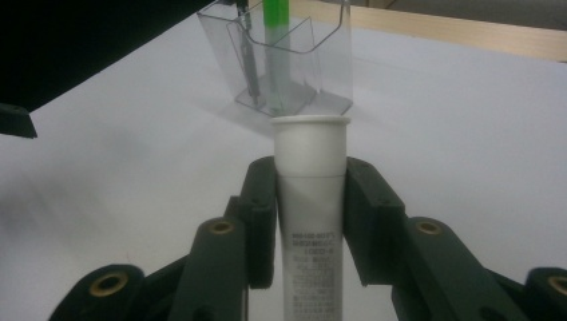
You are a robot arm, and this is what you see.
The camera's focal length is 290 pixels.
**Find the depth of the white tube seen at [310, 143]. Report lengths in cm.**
Its depth is about 7.6 cm.

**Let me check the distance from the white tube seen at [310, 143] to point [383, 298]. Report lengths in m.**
Estimated: 0.144 m.

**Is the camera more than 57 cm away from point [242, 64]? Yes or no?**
No.

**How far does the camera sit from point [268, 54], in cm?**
The camera is 23.3 cm from point [268, 54].

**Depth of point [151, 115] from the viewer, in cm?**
Approximately 35.4 cm.

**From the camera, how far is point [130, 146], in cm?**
I'd say 32.3 cm.

